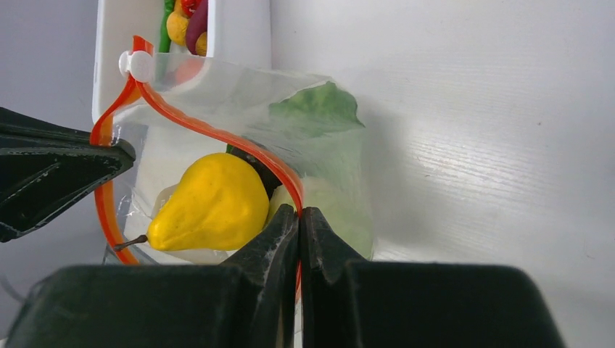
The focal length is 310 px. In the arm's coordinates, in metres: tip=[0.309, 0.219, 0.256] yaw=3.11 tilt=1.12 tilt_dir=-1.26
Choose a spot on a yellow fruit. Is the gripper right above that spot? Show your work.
Yellow fruit: at (212, 215)
Spot straight below the gripper: (426, 214)
Error right in the picture ≈ -0.076 m
Error up in the picture ≈ -0.002 m
Picture right, in the arm's axes = (cos(yaw), sin(yaw)) = (cos(3.11), sin(3.11)) = (-1.000, 0.032)
Picture up, in the arm's axes = (-sin(yaw), cos(yaw)) = (-0.032, -1.000)
Move = error right * picture right + error up * picture up = -0.076 * (-1.000, 0.032) + (-0.002) * (-0.032, -1.000) = (0.076, 0.000) m
Goal = tip + move = (0.309, 0.219) + (0.076, 0.000) = (0.385, 0.219) m
Distance to move = sqrt(0.076^2 + 0.000^2) = 0.076 m
Lined up (within 0.02 m)? 0.076 >= 0.02, so no
